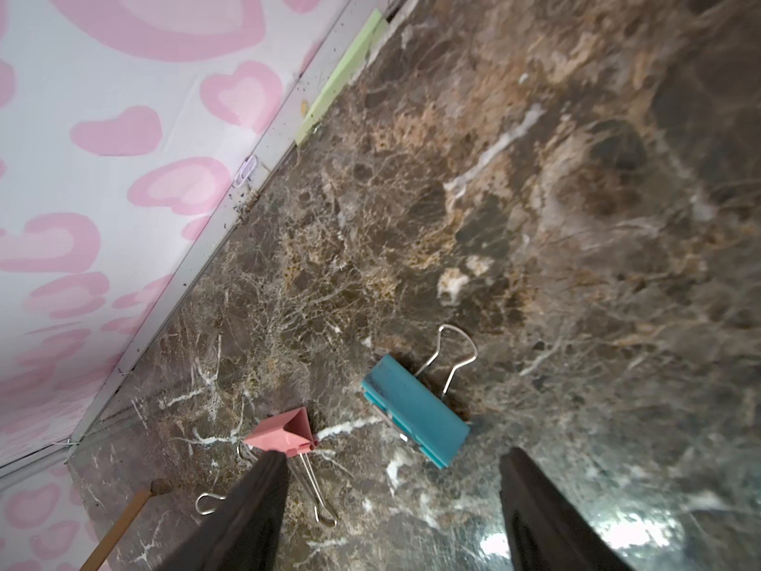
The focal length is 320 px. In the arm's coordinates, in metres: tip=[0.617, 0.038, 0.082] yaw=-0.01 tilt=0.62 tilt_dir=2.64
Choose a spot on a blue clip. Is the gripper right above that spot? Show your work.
Blue clip: pixel (415, 413)
Going straight down, the gripper lands at: (463, 381)
Gap right in the picture ≈ -0.017 m
Gap up in the picture ≈ -0.012 m
Picture right, in the arm's axes = (cos(yaw), sin(yaw)) = (cos(-0.01), sin(-0.01)) = (1.000, -0.010)
Picture up, in the arm's axes = (-sin(yaw), cos(yaw)) = (0.010, 1.000)
Move = gap right × picture right + gap up × picture up = -0.017 × (1.000, -0.010) + (-0.012) × (0.010, 1.000) = (-0.017, -0.012) m
Goal = tip + move = (0.617, 0.038) + (-0.017, -0.012) = (0.600, 0.026) m
Distance to move = √((-0.017)² + (-0.012)²) = 0.021 m
Lined up (within 0.02 m)? 0.021 ≥ 0.02, so no
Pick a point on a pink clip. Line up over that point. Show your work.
Pink clip: pixel (282, 433)
Going straight down, the gripper lands at: (463, 381)
Gap right in the picture ≈ -0.105 m
Gap up in the picture ≈ -0.052 m
Picture right, in the arm's axes = (cos(yaw), sin(yaw)) = (cos(-0.01), sin(-0.01)) = (1.000, -0.010)
Picture up, in the arm's axes = (-sin(yaw), cos(yaw)) = (0.010, 1.000)
Move = gap right × picture right + gap up × picture up = -0.105 × (1.000, -0.010) + (-0.052) × (0.010, 1.000) = (-0.106, -0.051) m
Goal = tip + move = (0.617, 0.038) + (-0.106, -0.051) = (0.511, -0.013) m
Distance to move = √((-0.106)² + (-0.051)²) = 0.118 m
Lined up already (within 0.02 m)? 0.118 ≥ 0.02, so no
